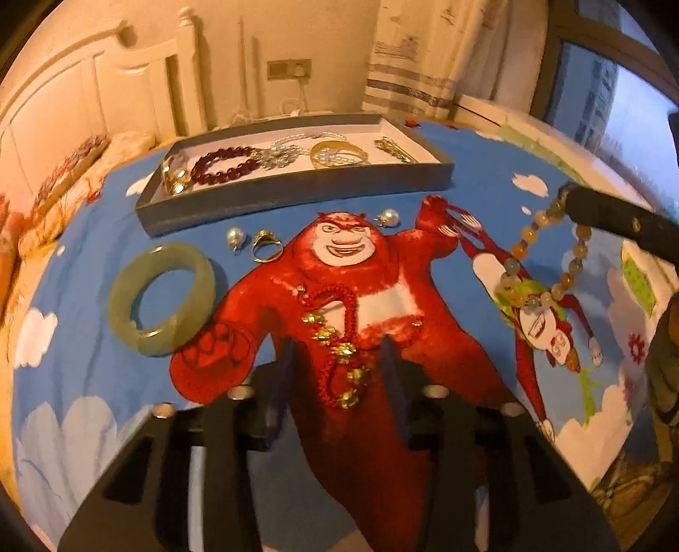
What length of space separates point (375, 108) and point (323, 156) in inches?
26.21

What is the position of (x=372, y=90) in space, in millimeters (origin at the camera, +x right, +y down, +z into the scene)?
(115, -633, 705)

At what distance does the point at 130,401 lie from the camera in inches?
3.86

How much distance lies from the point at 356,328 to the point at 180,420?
3.84 inches

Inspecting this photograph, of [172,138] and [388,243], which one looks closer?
[388,243]

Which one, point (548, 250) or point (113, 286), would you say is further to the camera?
point (548, 250)

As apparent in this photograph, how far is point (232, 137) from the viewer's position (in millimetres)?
286

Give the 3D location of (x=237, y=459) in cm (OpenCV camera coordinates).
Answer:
(-2.5, 4.5, 5.0)

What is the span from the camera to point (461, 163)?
29.8cm

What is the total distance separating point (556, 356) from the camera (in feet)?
0.410

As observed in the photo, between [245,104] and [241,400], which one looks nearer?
[241,400]

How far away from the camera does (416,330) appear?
0.453 ft

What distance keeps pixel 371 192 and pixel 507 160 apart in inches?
12.17

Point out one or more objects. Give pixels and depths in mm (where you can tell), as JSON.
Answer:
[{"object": "strand", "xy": [538, 258]}, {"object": "blue cartoon-print bedspread", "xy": [487, 199], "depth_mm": 241}, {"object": "gold bangle", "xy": [337, 155]}, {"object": "silver ornament", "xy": [277, 155], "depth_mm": 252}, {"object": "dark red bead bracelet", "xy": [225, 164]}, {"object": "white pearl earring", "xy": [233, 237], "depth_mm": 169}]

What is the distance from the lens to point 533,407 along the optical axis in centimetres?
10.5

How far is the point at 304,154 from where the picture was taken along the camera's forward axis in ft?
0.902

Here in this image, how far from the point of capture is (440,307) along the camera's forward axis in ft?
0.491

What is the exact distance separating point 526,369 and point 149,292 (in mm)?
250
